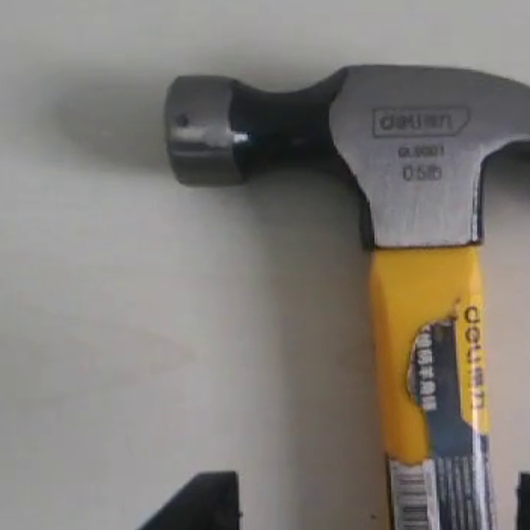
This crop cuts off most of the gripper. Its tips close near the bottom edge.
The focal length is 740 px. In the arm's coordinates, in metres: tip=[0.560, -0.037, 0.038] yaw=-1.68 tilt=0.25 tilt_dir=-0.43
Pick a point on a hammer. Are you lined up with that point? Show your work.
Hammer: pixel (423, 301)
Going straight down, the gripper lands at: (363, 433)
Offset right in the image ≈ 0.011 m
Offset up in the image ≈ 0.033 m
Image right, in the arm's axes = (cos(yaw), sin(yaw)) = (cos(-1.68), sin(-1.68)) = (-0.109, -0.994)
Image up, in the arm's axes = (-sin(yaw), cos(yaw)) = (0.994, -0.109)
Move = offset right × image right + offset up × image up = 0.011 × (-0.109, -0.994) + 0.033 × (0.994, -0.109) = (0.032, -0.015) m
Goal = tip + move = (0.560, -0.037) + (0.032, -0.015) = (0.592, -0.052) m
Distance to move = √(0.032² + (-0.015)²) = 0.035 m
Lined up (within 0.02 m)? 0.035 ≥ 0.02, so no
